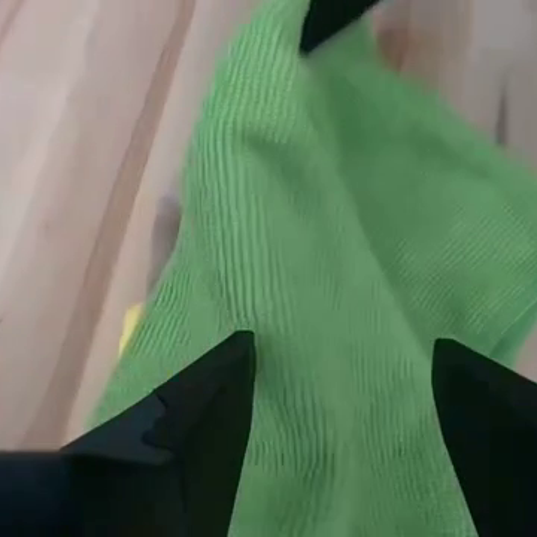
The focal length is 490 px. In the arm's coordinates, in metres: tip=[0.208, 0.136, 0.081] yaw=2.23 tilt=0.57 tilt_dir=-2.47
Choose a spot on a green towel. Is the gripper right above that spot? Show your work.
Green towel: pixel (313, 140)
Spot straight below the gripper: (326, 362)
Error right in the image ≈ -0.007 m
Error up in the image ≈ 0.060 m
Image right, in the arm's axes = (cos(yaw), sin(yaw)) = (cos(2.23), sin(2.23)) = (-0.612, 0.790)
Image up, in the arm's axes = (-sin(yaw), cos(yaw)) = (-0.790, -0.612)
Move = error right × image right + error up × image up = -0.007 × (-0.612, 0.790) + 0.060 × (-0.790, -0.612) = (-0.043, -0.042) m
Target = tip + move = (0.208, 0.136) + (-0.043, -0.042) = (0.165, 0.094) m
Length of the move = √((-0.043)² + (-0.042)²) = 0.060 m
Lined up (within 0.02 m)? 0.060 ≥ 0.02, so no
